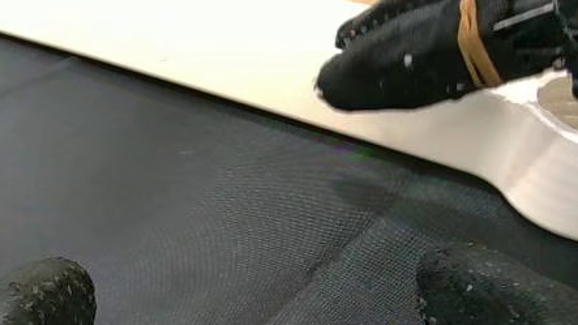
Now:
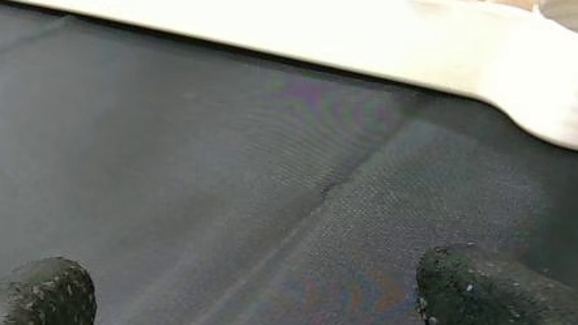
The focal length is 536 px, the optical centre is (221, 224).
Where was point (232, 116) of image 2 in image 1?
[228, 179]
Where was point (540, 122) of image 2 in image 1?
[533, 207]
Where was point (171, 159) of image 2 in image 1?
[163, 225]
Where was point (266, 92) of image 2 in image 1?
[264, 153]
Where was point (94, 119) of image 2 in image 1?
[90, 175]
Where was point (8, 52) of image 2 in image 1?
[10, 95]
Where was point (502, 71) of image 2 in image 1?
[501, 152]
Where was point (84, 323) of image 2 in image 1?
on the gripper
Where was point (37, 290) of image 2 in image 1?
on the gripper
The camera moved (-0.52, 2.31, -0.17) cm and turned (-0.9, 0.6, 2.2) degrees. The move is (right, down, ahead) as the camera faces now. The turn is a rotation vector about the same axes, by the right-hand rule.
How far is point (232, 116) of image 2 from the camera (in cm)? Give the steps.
In image 1: (228, 179)
Lens distortion: small
Corrected for the turn = (228, 179) rotated by (0.9, -0.6, -2.2) degrees = (220, 170)
Parallax in y = 170 - 116 = 54 px
Pixels from centre = 170 - 224 = -54 px
Depth = (focal length · move down - pixels from centre · move ahead) / parallax = (536 · 2.31 - (-54) · (-0.17)) / 54 = (1238.16 - 9.18) / 54 = 1228.98 / 54 = 22.8 cm
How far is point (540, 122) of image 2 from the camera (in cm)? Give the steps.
In image 1: (533, 207)
Lens distortion: small
Corrected for the turn = (533, 207) rotated by (0.9, -0.6, -2.2) degrees = (525, 187)
Parallax in y = 187 - 122 = 65 px
Pixels from centre = 187 - 224 = -37 px
Depth = (focal length · move down - pixels from centre · move ahead) / parallax = (536 · 2.31 - (-37) · (-0.17)) / 65 = (1238.16 - 6.29) / 65 = 1231.87 / 65 = 19.0 cm
